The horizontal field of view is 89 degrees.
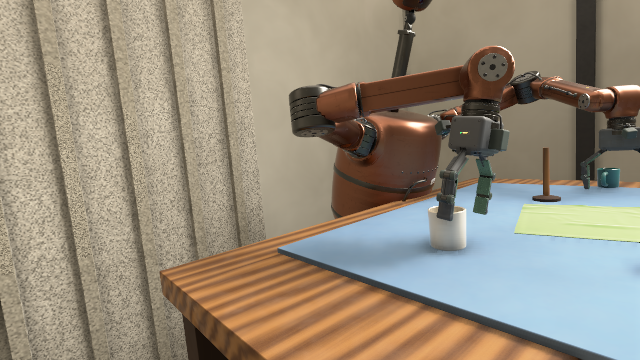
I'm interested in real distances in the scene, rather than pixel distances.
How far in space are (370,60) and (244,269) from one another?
6.894 ft

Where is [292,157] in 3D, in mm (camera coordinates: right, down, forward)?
(-163, -134, 1953)

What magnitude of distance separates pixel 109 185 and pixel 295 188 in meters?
0.995

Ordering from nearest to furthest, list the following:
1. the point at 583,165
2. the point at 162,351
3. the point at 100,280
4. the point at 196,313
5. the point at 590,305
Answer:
the point at 590,305
the point at 196,313
the point at 583,165
the point at 100,280
the point at 162,351

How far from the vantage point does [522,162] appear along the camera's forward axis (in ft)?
6.966

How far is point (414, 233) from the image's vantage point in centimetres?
73.0

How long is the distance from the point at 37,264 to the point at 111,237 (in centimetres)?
21.6

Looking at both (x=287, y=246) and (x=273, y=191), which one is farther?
(x=273, y=191)

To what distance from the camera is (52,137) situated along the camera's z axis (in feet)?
3.565

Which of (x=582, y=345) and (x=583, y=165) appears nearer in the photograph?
(x=582, y=345)

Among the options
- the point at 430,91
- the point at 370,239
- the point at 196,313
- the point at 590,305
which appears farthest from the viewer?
the point at 370,239

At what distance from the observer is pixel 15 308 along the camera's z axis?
1017 millimetres

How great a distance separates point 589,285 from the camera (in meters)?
0.435

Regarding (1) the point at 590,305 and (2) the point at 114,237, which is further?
(2) the point at 114,237

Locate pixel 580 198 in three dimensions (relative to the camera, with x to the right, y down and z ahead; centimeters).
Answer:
(73.4, 5.2, 92.6)

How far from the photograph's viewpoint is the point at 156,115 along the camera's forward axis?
129.2 cm

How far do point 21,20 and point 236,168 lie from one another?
2.787ft

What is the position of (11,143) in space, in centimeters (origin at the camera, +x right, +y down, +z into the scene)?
(-95.9, -11.4, 102.2)

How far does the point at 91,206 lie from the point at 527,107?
235.6 centimetres

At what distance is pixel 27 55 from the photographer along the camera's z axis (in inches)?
40.97

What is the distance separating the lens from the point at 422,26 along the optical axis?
2509mm

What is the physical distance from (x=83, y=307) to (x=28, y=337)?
155mm

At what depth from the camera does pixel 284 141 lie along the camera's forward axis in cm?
191.2
